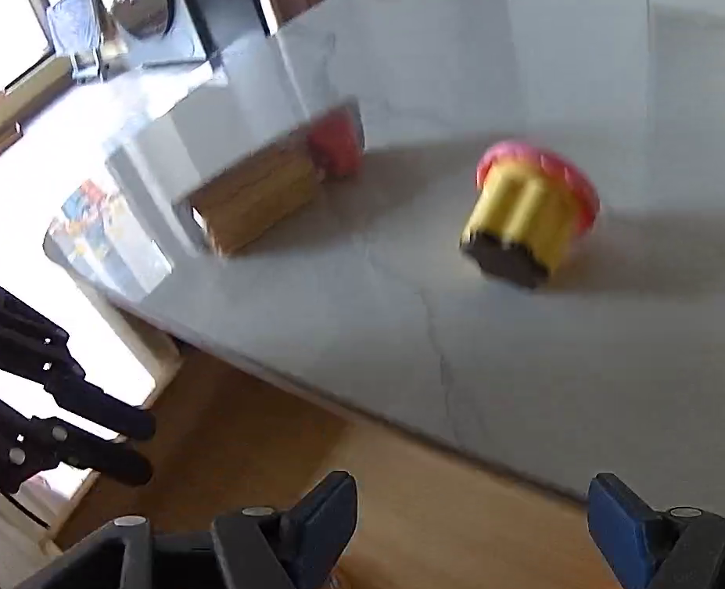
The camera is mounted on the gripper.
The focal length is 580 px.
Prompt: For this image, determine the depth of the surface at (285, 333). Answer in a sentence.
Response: Looking through the camera, the surface at (285, 333) is about 26.5cm away.

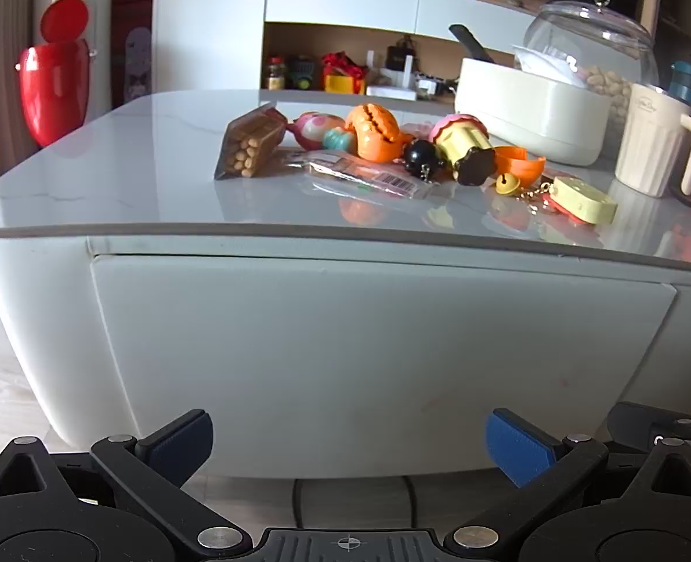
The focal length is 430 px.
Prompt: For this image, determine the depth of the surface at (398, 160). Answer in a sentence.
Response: Looking through the camera, the surface at (398, 160) is about 31.8cm away.

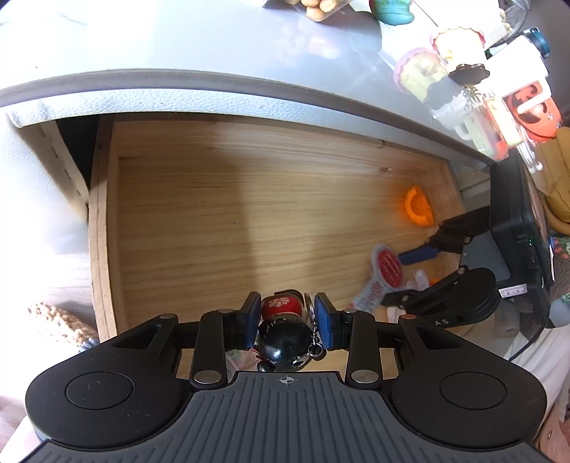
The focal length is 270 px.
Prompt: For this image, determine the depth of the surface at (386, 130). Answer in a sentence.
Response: Looking through the camera, the surface at (386, 130) is about 9.8cm away.

